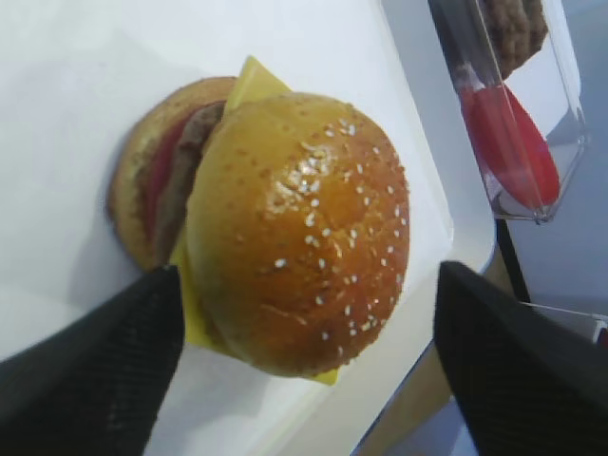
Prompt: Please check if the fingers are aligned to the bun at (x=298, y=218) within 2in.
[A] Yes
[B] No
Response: A

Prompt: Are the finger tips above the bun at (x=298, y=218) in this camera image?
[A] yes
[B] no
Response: B

